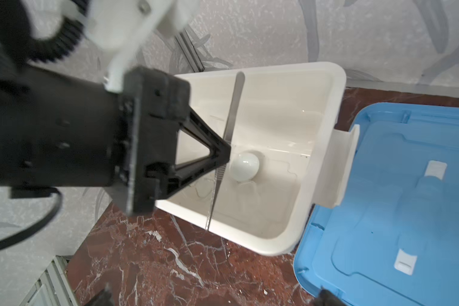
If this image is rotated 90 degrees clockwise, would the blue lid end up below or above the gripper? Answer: below
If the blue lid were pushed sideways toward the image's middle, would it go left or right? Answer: left
